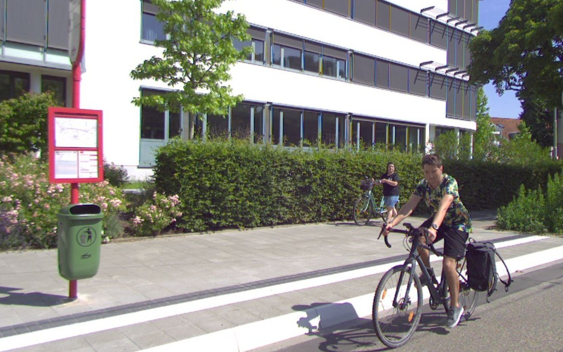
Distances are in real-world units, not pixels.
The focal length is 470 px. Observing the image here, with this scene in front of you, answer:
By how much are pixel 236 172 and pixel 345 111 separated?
1425 cm

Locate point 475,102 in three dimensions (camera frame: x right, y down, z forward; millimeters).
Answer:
(13160, -4749, 31576)

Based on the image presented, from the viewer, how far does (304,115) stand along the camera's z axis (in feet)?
86.0

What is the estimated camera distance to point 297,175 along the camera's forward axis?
1117 centimetres

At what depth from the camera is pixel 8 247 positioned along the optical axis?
746cm

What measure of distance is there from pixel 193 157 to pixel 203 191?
71 cm

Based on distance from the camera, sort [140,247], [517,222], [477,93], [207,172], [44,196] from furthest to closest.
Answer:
[477,93]
[517,222]
[207,172]
[44,196]
[140,247]

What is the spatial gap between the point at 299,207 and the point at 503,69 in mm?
14797

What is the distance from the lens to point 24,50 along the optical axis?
14.2 metres

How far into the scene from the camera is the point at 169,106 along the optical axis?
11353mm

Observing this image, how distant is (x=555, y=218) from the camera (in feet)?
35.7

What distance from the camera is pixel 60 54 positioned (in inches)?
585

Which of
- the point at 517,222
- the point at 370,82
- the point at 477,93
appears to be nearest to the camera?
the point at 517,222

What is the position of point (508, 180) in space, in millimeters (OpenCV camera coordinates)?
(8655, 189, 17721)

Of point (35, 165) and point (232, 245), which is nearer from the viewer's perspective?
point (232, 245)

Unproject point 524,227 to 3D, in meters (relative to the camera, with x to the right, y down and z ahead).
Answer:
(5.76, 1.17, 11.05)

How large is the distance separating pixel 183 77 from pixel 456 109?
23.4 meters

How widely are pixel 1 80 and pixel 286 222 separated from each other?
12067mm

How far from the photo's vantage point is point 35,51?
14.4 m

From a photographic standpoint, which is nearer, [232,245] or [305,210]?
[232,245]

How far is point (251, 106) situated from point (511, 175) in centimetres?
1250

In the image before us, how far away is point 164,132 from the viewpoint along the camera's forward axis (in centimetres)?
1755

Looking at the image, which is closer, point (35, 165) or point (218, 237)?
point (218, 237)
